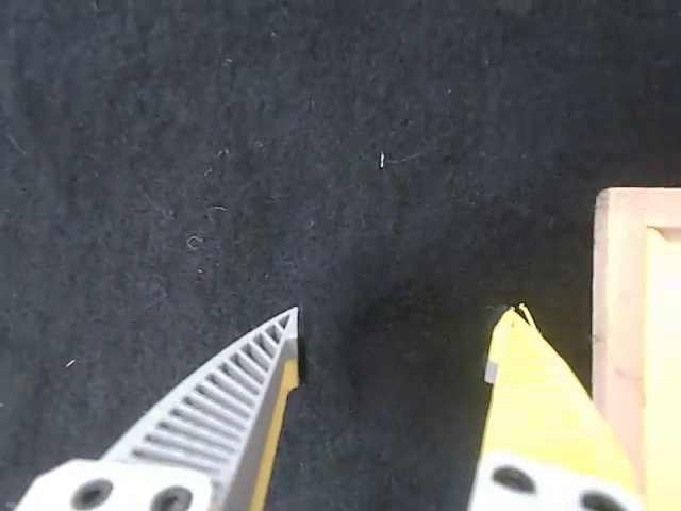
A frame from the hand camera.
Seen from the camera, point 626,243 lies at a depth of 13 cm.
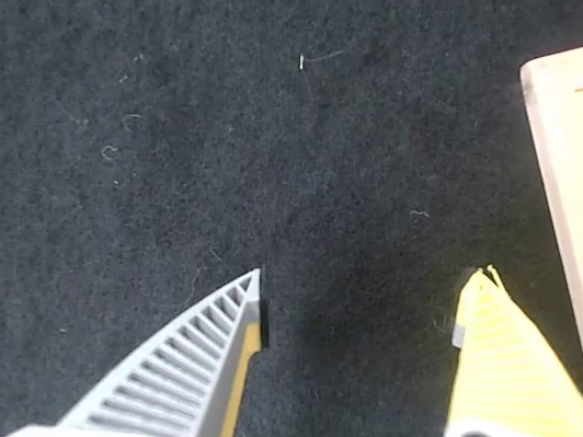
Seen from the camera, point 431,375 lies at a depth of 14 cm.
